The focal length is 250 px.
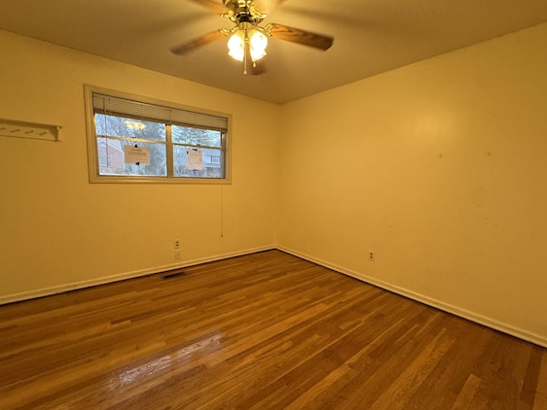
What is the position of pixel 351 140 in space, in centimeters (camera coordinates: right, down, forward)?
(94, -77, 308)

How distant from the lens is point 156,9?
5.85 feet

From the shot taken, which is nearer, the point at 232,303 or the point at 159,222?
the point at 232,303

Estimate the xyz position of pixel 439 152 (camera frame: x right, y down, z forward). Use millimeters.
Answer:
(1524, -485, 2364)

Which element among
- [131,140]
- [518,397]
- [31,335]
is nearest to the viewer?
[518,397]

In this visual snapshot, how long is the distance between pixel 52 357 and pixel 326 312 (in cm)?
203

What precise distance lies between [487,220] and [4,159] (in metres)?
4.10

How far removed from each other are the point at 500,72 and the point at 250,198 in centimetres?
296

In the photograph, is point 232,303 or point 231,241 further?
point 231,241

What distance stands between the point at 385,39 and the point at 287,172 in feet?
7.18

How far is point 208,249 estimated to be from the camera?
11.5 ft

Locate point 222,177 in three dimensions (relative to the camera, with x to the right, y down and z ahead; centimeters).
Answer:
(-73, -39, 362)

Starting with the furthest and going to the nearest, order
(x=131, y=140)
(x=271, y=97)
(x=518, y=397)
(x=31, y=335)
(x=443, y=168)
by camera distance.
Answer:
(x=271, y=97) → (x=131, y=140) → (x=443, y=168) → (x=31, y=335) → (x=518, y=397)

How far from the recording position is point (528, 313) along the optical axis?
1.95 m

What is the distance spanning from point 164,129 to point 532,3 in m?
3.26

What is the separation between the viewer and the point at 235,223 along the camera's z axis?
147 inches

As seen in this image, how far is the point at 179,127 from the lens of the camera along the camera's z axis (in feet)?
10.3

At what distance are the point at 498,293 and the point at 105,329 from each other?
314 centimetres

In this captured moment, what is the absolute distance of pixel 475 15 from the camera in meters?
1.77

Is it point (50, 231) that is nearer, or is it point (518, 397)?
point (518, 397)

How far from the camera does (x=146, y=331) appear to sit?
192cm

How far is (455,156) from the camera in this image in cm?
226

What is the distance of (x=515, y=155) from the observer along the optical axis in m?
1.97
